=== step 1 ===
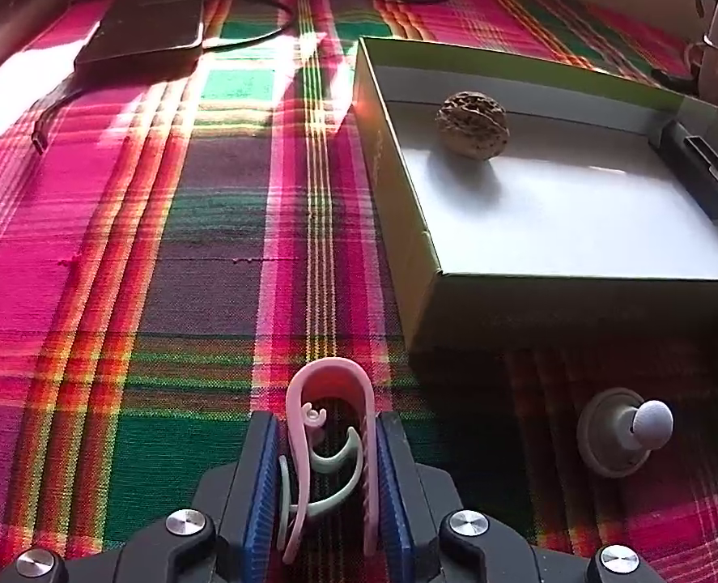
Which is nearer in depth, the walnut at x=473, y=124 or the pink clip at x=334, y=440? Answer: The pink clip.
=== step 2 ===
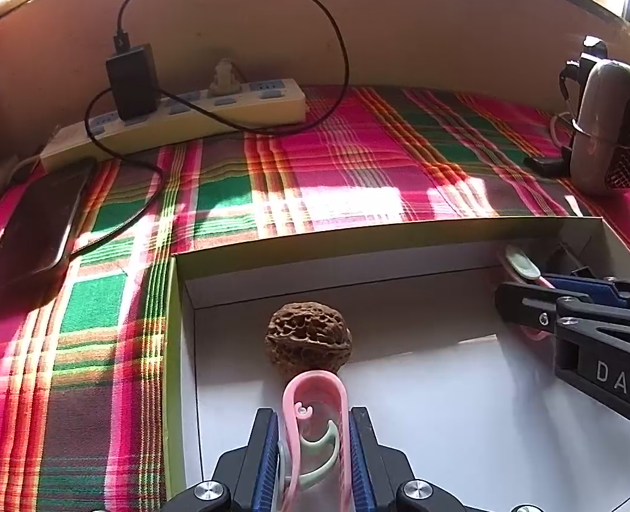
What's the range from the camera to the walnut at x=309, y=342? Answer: 4.9 in.
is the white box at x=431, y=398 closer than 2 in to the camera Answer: No.
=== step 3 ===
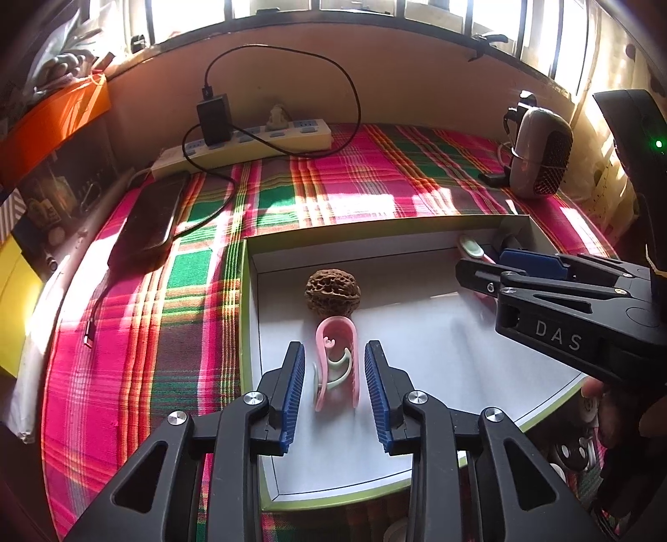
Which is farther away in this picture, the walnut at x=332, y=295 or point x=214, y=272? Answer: Point x=214, y=272.
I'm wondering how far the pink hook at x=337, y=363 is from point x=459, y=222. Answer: 5.4 in.
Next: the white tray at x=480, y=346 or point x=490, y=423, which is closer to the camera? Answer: Point x=490, y=423.
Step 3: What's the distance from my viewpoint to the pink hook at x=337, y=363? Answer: 5.0 in.
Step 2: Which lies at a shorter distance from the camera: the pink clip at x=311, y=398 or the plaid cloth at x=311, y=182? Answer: The pink clip.
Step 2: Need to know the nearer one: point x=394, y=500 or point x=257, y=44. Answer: Point x=394, y=500.
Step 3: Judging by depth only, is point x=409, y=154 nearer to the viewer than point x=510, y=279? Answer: No.
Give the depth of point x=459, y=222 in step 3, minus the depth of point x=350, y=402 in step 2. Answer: 1.6 in.
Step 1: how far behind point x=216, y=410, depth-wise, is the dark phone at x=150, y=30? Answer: 4.9 in.
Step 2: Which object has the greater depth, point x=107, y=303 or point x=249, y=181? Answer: Point x=249, y=181.
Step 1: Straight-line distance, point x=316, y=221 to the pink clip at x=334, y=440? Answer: 3.5 in.
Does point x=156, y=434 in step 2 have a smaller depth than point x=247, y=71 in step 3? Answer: Yes.
